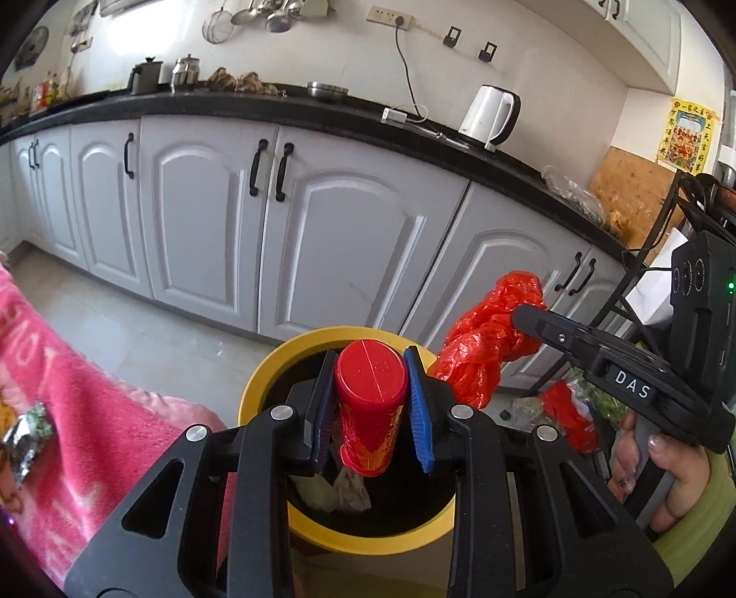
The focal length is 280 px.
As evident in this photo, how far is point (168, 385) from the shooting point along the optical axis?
0.669 m

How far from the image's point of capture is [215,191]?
54.7cm

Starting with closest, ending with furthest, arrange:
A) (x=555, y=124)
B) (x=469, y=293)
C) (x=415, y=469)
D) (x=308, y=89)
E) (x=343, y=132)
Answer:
(x=415, y=469), (x=343, y=132), (x=469, y=293), (x=308, y=89), (x=555, y=124)

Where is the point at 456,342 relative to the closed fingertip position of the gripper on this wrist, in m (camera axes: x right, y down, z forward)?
(0.055, -0.004, 0.039)

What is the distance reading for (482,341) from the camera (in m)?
0.158

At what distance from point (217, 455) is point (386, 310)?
0.668 metres

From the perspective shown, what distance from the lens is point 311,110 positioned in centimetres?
43.0

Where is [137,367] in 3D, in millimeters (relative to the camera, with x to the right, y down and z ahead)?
(-738, 238, 660)

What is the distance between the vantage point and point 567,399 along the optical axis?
2.368 ft

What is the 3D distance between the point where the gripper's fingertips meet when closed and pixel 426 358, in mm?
245

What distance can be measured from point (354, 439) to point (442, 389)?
48 millimetres

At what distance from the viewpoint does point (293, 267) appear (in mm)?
662

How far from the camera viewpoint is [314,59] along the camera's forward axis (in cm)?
76.7

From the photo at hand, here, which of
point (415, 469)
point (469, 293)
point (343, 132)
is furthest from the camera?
point (469, 293)

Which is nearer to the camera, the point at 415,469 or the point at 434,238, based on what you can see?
the point at 415,469

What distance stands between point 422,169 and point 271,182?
30.7cm

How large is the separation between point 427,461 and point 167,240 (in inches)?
32.23

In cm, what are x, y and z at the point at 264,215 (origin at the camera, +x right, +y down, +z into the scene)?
(-22.8, -17.2, 58.2)

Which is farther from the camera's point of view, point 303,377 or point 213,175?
point 213,175

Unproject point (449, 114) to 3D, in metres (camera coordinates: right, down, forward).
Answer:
(0.304, -0.665, 0.875)

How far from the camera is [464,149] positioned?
0.485 meters

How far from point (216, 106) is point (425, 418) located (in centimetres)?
62.3

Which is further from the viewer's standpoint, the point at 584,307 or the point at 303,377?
the point at 584,307

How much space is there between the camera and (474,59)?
72.7 centimetres

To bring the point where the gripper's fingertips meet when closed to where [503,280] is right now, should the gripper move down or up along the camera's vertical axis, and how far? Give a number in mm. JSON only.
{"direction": "up", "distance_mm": 43}

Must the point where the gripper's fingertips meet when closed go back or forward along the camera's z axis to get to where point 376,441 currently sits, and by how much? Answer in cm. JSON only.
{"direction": "back", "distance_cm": 2.0}

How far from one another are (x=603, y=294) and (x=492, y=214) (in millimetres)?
498
